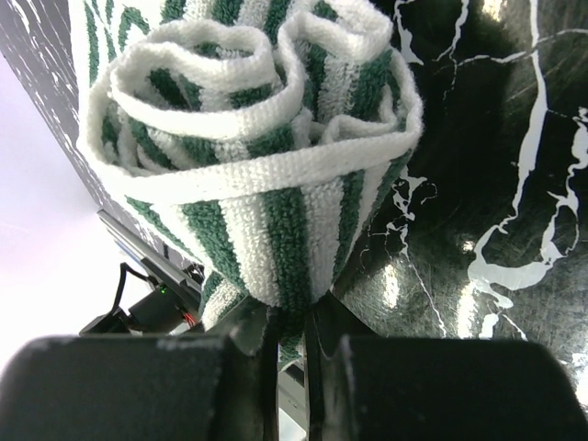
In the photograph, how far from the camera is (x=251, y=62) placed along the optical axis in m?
0.07

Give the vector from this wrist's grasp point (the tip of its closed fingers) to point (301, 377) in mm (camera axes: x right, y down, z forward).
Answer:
(6, 121, 181)

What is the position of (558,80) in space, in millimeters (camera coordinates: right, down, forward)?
(54, -30, 74)

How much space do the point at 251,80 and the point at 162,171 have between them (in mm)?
27

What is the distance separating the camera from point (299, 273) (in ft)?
0.29

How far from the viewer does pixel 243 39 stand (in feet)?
0.26

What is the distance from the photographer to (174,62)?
0.240 ft

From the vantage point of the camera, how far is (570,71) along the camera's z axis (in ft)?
0.24

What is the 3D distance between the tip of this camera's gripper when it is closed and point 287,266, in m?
0.06

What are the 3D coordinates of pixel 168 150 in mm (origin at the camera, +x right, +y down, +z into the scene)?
(-27, -16, 75)

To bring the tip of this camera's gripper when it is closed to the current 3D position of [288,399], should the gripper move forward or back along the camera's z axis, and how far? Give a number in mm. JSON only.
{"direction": "forward", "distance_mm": 243}

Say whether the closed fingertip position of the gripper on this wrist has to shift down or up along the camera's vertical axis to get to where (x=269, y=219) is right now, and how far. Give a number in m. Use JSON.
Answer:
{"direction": "up", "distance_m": 0.020}

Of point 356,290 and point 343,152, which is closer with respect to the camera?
point 343,152

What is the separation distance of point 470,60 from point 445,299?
0.09 meters

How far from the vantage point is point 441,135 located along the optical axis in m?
0.10

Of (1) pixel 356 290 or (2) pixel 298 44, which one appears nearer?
(2) pixel 298 44

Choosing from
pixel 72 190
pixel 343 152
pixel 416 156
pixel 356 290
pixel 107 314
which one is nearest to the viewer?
pixel 343 152

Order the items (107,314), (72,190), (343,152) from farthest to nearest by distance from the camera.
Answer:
1. (72,190)
2. (107,314)
3. (343,152)

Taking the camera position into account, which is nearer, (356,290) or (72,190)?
(356,290)

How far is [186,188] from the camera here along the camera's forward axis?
6.9 centimetres

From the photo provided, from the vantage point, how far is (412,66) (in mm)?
95

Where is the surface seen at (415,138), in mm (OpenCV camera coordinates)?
(25, -18, 76)

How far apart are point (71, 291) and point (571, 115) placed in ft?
2.71

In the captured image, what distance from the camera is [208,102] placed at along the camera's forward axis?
7.5 centimetres

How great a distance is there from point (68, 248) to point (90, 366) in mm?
768

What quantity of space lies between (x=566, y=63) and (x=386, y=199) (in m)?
0.07

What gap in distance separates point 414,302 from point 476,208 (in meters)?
0.06
